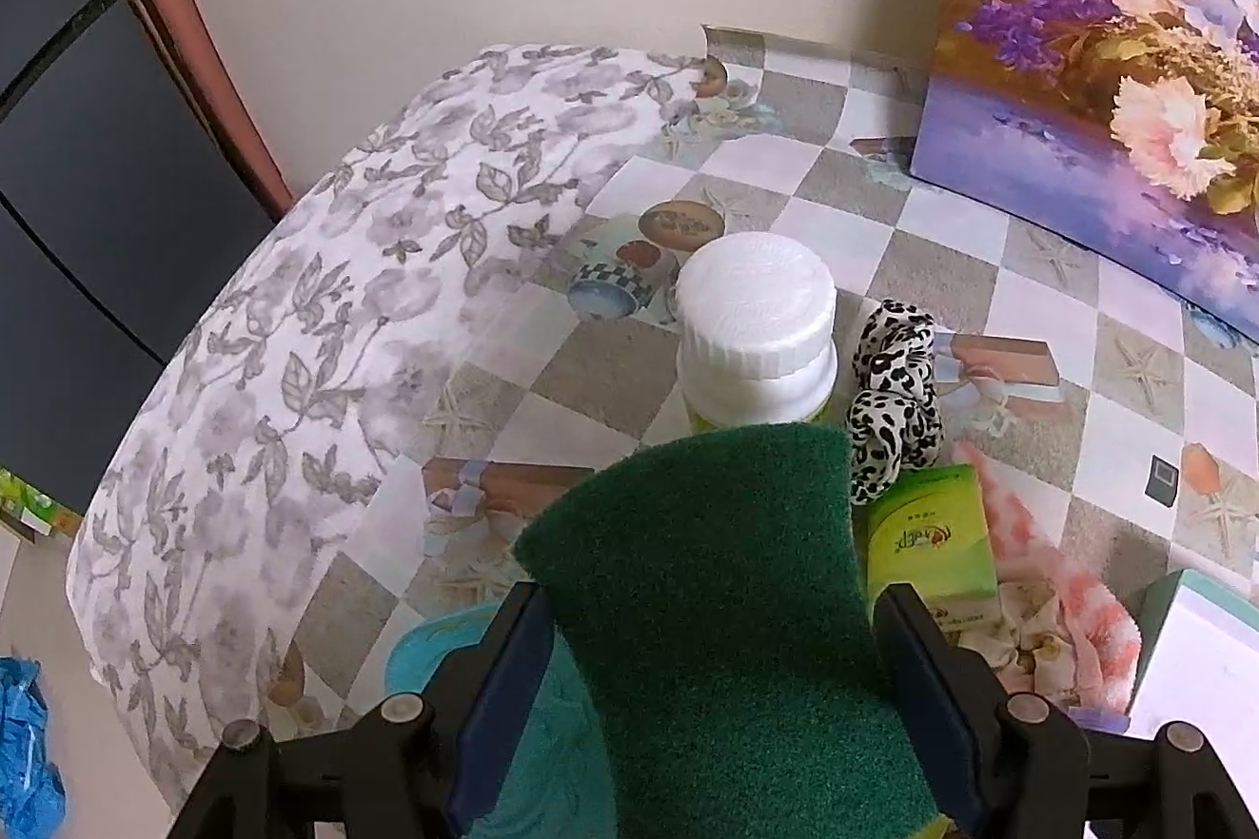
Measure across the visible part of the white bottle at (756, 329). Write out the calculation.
Physical size ≈ 4.7 cm
Endpoints: (679, 332), (833, 328)
Size in pixels = √((833 - 679)² + (332 - 328)²) = 154 px
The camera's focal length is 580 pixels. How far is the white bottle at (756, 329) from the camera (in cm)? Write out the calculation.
Distance from the camera = focal length × physical size / size in pixels = 580 × 4.7 / 154 = 17.7 cm
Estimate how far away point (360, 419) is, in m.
0.290
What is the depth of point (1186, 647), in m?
0.195
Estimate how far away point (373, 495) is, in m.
0.269
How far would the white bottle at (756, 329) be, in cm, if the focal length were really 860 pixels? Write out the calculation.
Distance from the camera = focal length × physical size / size in pixels = 860 × 4.7 / 154 = 26.2 cm
